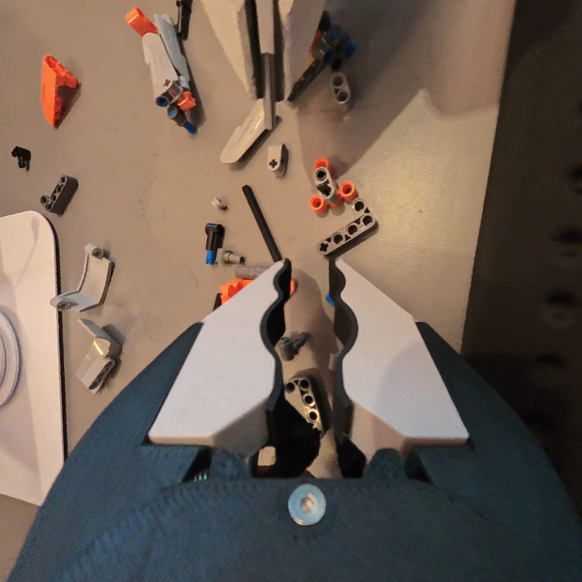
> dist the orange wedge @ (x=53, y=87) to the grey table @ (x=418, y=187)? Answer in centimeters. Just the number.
25.4
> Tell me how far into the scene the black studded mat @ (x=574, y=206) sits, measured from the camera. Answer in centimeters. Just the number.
9.7
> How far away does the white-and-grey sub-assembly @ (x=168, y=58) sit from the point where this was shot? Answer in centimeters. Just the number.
17.4
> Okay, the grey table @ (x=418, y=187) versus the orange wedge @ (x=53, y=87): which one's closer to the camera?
grey table
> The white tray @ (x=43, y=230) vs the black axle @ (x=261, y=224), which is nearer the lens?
black axle
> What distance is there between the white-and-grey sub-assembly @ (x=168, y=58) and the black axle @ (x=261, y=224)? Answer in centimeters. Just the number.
10.6
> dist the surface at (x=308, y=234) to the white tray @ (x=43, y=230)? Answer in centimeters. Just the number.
21.3
